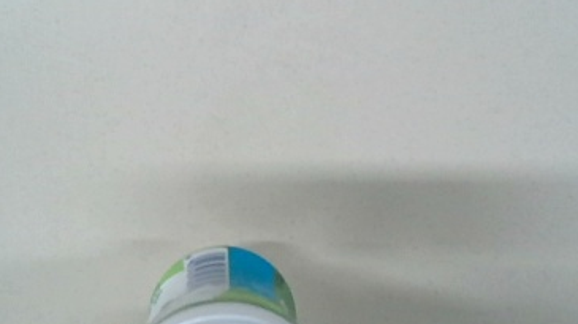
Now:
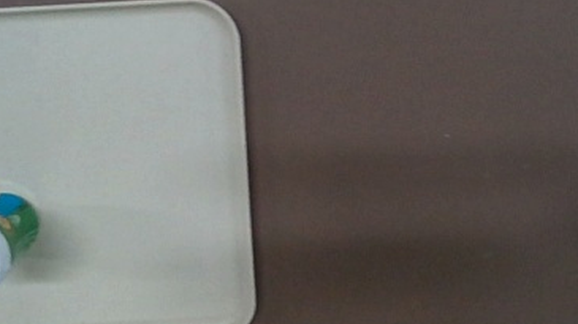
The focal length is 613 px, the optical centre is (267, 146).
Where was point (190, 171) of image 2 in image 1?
[558, 208]
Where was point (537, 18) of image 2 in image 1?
out of view
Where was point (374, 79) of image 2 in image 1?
out of view
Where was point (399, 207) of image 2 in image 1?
out of view
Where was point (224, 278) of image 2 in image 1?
out of view
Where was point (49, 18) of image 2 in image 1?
out of view
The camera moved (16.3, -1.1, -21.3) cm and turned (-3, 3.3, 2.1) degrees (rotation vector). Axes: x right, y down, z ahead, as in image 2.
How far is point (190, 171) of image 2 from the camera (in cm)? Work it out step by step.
Match in image 1: (558, 208)
Lens distortion: small
Without the rotation = (558, 208) rotated by (3, -3.3, -2.1) degrees = (516, 165)
Shift in x = 516 - 190 = 326 px
Pixels from centre = 516 - 267 = 249 px
Depth = (focal length · move right - pixels from centre · move ahead) / shift = (613 · 16.3 - 249 · (-21.3)) / 326 = (9991.9 - (-5303.7)) / 326 = 15295.6 / 326 = 46.9 cm
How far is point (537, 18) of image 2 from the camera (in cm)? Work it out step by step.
Match in image 1: out of view, so can't triangulate
Estimated depth ≈ 45.8 cm
